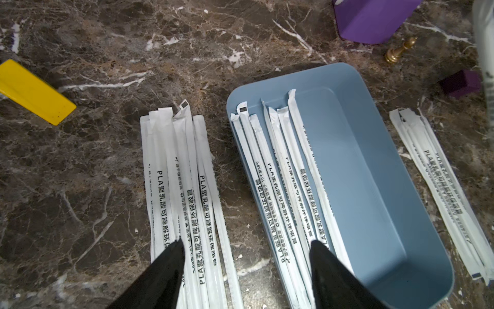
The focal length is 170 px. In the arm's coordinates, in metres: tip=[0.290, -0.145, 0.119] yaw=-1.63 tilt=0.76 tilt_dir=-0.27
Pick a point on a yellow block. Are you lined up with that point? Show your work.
Yellow block: pixel (45, 107)
Going straight down, the gripper lands at: (225, 224)
Offset right in the image ~ -0.195 m
Offset up in the image ~ 0.114 m
Image right, in the arm's axes = (cos(yaw), sin(yaw)) = (cos(-1.63), sin(-1.63)) = (-0.059, -0.998)
Image up, in the arm's axes = (-sin(yaw), cos(yaw)) = (0.998, -0.059)
Move = offset right * image right + offset up * image up = -0.195 * (-0.059, -0.998) + 0.114 * (0.998, -0.059) = (0.125, 0.188) m
Target = tip + move = (0.290, -0.145) + (0.125, 0.188) = (0.415, 0.043) m
Length of the move = sqrt(0.125**2 + 0.188**2) = 0.226 m
Lined up (within 0.02 m)? 0.226 >= 0.02, so no
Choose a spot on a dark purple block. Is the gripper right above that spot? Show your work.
Dark purple block: pixel (369, 20)
Going straight down, the gripper lands at: (225, 224)
Offset right in the image ~ 0.211 m
Offset up in the image ~ 0.270 m
Image right, in the arm's axes = (cos(yaw), sin(yaw)) = (cos(-1.63), sin(-1.63)) = (-0.059, -0.998)
Image up, in the arm's axes = (-sin(yaw), cos(yaw)) = (0.998, -0.059)
Move = offset right * image right + offset up * image up = 0.211 * (-0.059, -0.998) + 0.270 * (0.998, -0.059) = (0.257, -0.227) m
Target = tip + move = (0.290, -0.145) + (0.257, -0.227) = (0.547, -0.372) m
Length of the move = sqrt(0.257**2 + (-0.227)**2) = 0.343 m
Lined up (within 0.02 m)? 0.343 >= 0.02, so no
